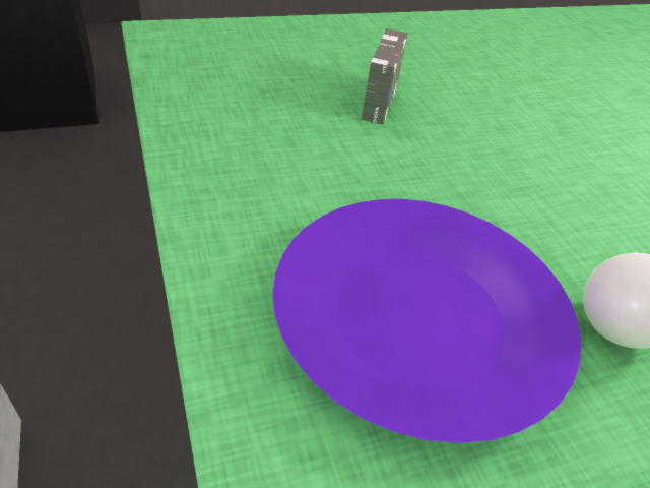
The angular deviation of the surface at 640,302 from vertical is 39 deg.
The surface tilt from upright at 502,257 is 64 deg.
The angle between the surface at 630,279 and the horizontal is 37 deg.
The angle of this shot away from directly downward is 46 deg.
